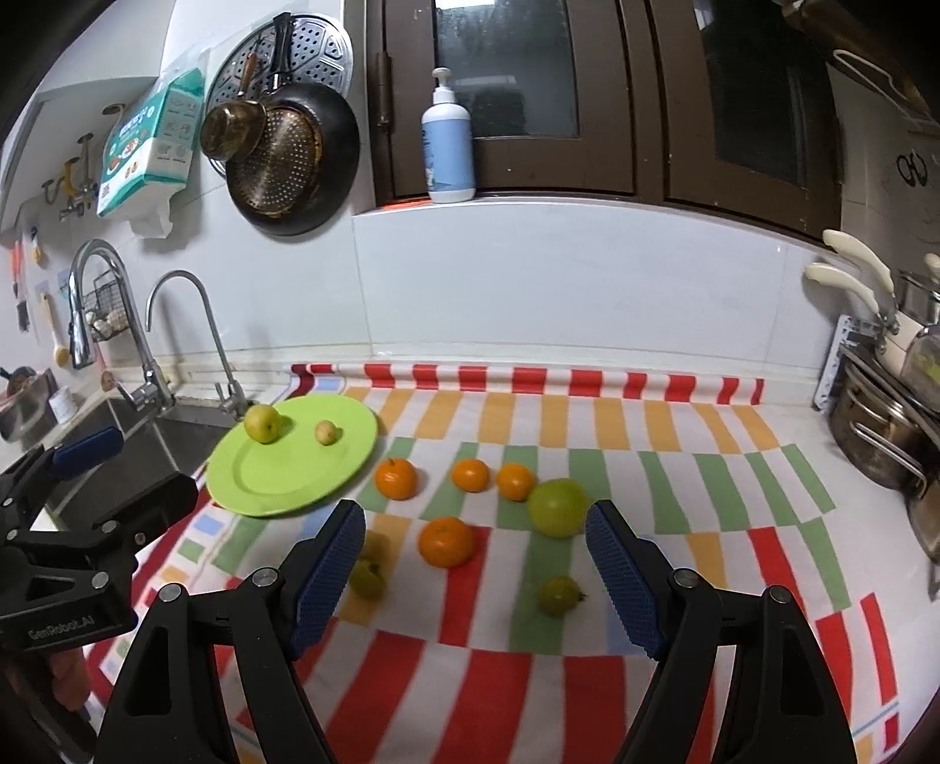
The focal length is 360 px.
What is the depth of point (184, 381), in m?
0.607
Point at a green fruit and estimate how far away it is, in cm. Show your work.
Position in the image: (559, 502)
Endpoints: (529, 516), (589, 501)
Span in the image = √((589 - 529)² + (516 - 501)²) = 62 px
Real span ≈ 4.9 cm
Distance = focal length · real span / span in the image = 360 · 4.9 / 62 = 28.5 cm
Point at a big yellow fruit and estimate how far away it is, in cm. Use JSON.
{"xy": [262, 420], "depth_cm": 38.5}
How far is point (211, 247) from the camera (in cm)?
45.2
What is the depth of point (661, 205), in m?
0.391
